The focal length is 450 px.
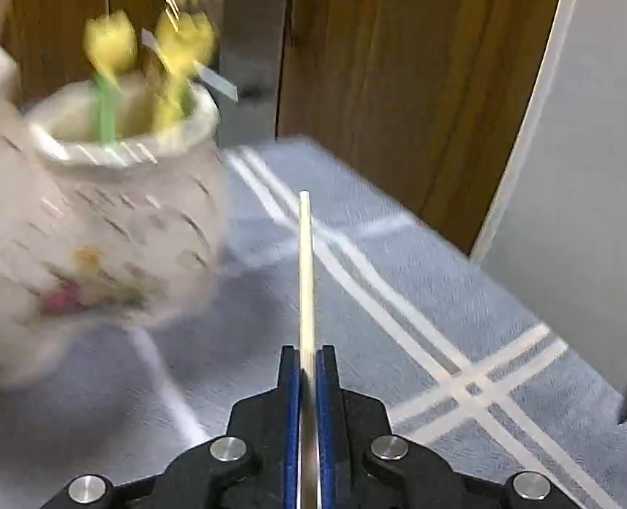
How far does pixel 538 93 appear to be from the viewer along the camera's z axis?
25.4 cm

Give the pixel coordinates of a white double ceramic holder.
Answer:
(17, 227)

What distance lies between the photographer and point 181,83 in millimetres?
188

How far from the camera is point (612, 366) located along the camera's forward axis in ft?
0.862

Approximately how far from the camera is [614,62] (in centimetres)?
20.2

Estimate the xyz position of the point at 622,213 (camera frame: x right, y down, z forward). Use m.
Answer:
(0.194, -0.026, 0.234)

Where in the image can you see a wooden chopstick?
[306,278]

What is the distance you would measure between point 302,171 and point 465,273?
0.138 metres

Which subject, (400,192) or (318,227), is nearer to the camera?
(318,227)

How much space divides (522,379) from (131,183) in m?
0.202

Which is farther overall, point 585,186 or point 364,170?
point 364,170

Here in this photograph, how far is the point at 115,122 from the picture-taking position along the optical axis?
0.193 metres

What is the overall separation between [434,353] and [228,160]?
196mm

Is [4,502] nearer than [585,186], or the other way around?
[4,502]

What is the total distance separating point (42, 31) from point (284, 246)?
57.01 inches

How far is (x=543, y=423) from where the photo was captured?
18.7 centimetres

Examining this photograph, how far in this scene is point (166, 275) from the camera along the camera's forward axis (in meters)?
0.178

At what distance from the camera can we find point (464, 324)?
233mm

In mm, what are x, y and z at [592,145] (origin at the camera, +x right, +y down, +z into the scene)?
(174, -67, 236)
